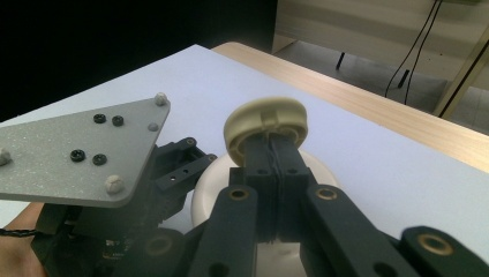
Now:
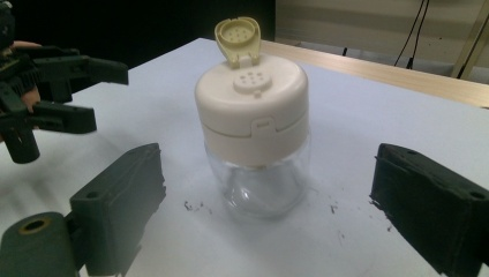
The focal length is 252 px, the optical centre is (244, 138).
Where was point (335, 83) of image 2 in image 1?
[346, 128]
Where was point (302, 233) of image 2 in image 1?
out of view
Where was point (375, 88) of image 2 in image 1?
[391, 140]
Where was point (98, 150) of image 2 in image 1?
hidden
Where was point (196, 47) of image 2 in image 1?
[190, 58]
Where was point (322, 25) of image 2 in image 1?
[323, 27]
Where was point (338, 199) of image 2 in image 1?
out of view
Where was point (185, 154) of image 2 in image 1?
hidden
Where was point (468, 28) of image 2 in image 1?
[470, 47]
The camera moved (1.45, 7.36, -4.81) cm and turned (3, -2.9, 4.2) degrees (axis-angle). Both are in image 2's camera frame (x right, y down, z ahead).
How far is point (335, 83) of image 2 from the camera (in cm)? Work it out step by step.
Same point in image 1: (346, 128)
Lens distortion: small
Without the rotation = (346, 128) rotated by (-3, 2.9, -4.2) degrees = (360, 133)
Shift in y = 133 − 83 = 50 px
Pixels from centre = 133 − 138 = -5 px
Depth = (focal length × move down − pixels from centre × move ahead) / shift = (252 × 7.36 − (-5) × (-4.81)) / 50 = (1854.72 − 24.05) / 50 = 1830.67 / 50 = 36.6 cm
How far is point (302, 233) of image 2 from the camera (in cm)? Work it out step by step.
Same point in image 1: out of view, so can't triangulate
Depth ≈ 19.9 cm
